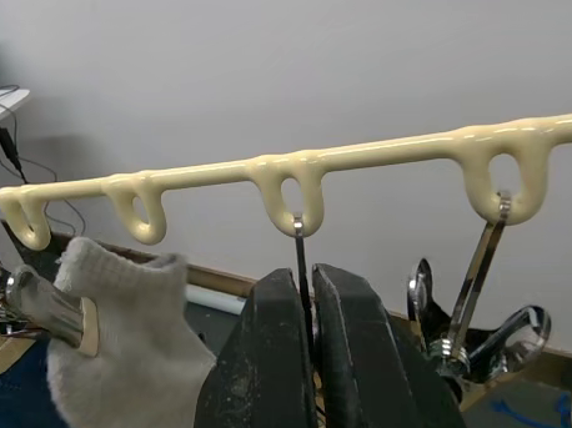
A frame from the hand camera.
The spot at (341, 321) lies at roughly 3 inches from the camera.
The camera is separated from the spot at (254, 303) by 3 inches.
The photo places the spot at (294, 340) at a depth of 3 inches.
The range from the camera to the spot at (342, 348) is 3 inches.
